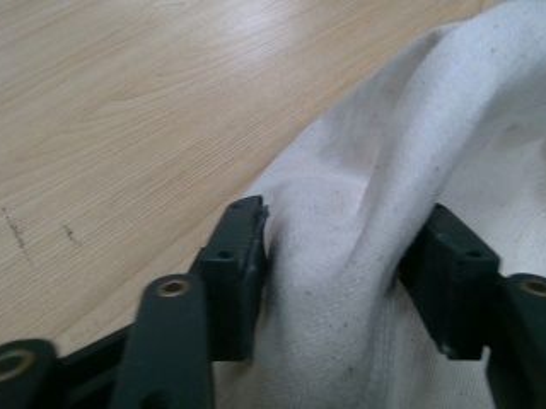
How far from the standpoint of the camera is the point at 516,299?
0.061 metres

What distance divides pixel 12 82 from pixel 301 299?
25.8 cm

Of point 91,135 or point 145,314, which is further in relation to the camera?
point 91,135

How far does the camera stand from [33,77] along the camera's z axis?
0.249 meters

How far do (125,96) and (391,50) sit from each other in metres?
0.172

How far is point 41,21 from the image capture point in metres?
0.277

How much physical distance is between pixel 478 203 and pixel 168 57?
20.8cm

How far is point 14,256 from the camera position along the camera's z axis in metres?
0.187

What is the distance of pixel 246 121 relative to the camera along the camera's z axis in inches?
8.52

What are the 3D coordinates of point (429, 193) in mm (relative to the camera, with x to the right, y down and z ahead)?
(37, -3, 86)

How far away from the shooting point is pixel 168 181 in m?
0.201

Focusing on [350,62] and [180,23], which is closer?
[350,62]

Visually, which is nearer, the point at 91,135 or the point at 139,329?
the point at 139,329

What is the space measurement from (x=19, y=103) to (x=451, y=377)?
278 millimetres

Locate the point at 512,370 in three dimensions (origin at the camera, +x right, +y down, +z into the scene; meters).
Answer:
(0.041, 0.029, 0.060)

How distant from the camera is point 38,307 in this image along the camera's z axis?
0.571 feet

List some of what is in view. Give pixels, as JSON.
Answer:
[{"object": "hat", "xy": [531, 128]}]

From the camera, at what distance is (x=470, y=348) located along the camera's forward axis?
7.3cm
